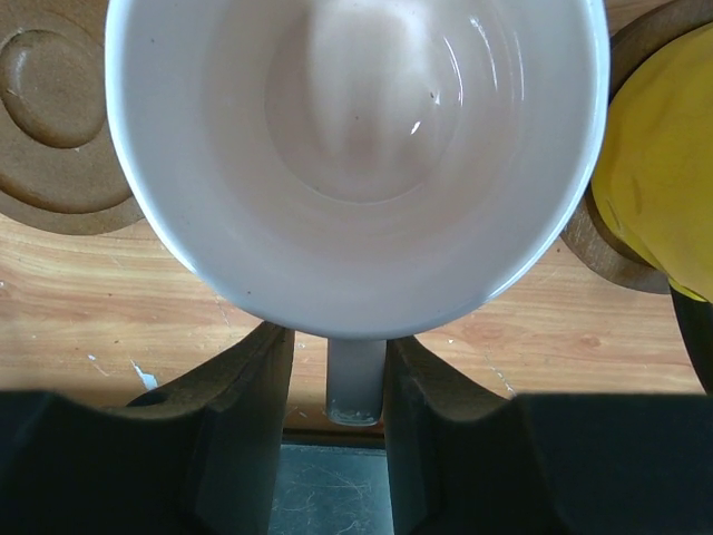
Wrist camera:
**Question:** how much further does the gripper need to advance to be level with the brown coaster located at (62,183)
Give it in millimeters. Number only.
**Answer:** 53

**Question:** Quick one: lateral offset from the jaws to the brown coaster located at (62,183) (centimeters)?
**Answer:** 10.9 to the left

